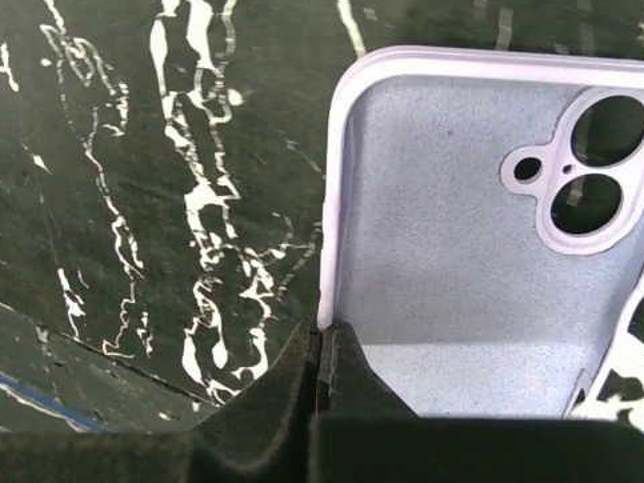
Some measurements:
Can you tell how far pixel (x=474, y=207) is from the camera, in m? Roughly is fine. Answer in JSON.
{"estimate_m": 0.13}
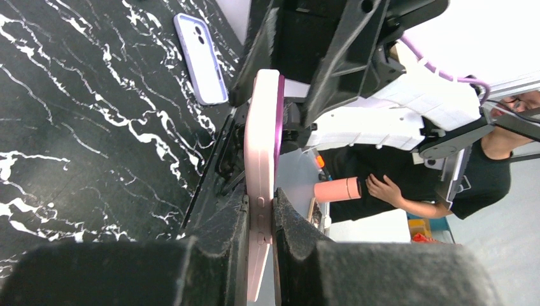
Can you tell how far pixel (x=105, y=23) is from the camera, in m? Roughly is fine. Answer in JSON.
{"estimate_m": 0.33}
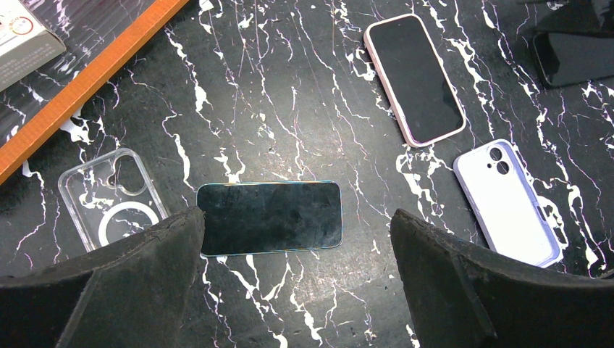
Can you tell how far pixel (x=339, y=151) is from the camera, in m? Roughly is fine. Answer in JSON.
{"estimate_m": 0.34}
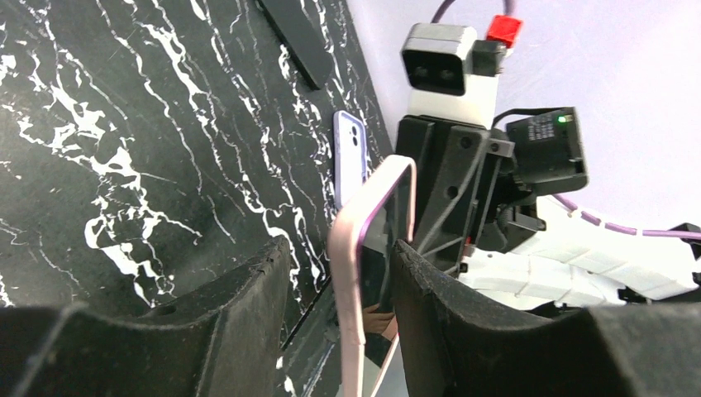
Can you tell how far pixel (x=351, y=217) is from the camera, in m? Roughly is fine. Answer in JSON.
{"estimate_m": 0.14}
